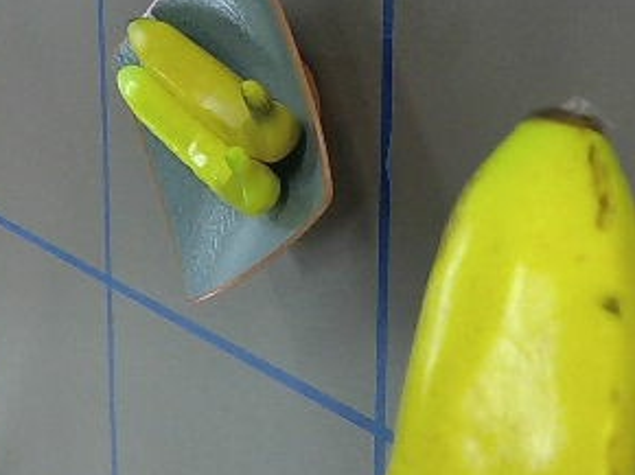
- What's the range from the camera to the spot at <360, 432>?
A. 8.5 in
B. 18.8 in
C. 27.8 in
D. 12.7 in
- C
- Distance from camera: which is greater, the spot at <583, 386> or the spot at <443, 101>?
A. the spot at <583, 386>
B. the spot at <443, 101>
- B
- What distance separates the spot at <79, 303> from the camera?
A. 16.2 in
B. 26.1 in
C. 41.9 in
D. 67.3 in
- C
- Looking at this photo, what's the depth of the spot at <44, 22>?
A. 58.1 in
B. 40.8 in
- B
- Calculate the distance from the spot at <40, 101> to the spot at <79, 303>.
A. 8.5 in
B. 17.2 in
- A
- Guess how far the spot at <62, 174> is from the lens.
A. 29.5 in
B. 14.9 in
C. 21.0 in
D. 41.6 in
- D
